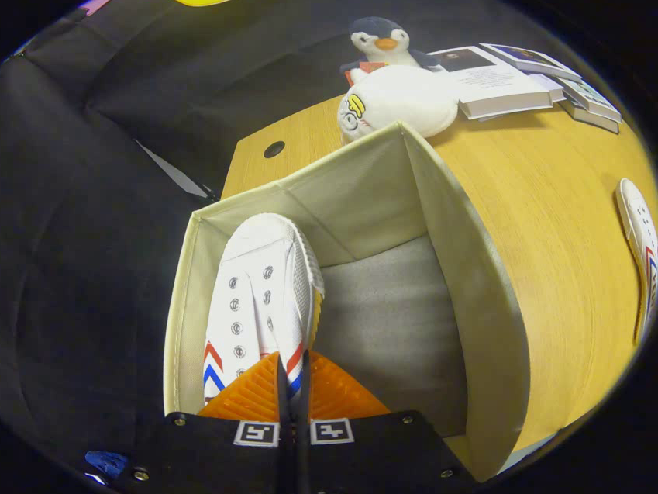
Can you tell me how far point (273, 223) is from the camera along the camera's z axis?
0.165 meters

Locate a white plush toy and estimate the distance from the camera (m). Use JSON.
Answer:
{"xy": [402, 101], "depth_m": 0.281}

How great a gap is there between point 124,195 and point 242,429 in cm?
80.4

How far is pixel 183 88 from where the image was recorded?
50.2 centimetres

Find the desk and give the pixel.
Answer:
(557,206)

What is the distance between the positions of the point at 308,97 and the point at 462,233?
0.672m

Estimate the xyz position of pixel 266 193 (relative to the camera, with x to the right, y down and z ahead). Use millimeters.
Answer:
(-46, -47, 185)

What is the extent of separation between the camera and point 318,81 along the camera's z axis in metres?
0.551

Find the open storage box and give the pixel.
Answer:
(472, 276)

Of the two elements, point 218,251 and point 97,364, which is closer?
point 218,251

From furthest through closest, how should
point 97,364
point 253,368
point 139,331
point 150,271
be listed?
1. point 150,271
2. point 139,331
3. point 97,364
4. point 253,368

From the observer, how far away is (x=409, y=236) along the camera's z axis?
26.6 cm

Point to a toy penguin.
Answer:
[383, 43]

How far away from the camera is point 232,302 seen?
14.5 centimetres

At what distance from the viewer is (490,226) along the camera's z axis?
258 mm

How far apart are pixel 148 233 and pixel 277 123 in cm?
52.9

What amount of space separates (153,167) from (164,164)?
0.083 meters

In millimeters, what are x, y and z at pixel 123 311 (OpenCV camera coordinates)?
(-567, 206, 520)

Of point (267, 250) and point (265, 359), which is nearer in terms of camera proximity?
point (265, 359)

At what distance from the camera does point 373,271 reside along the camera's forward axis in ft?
0.931

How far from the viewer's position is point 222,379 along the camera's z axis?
0.404 feet
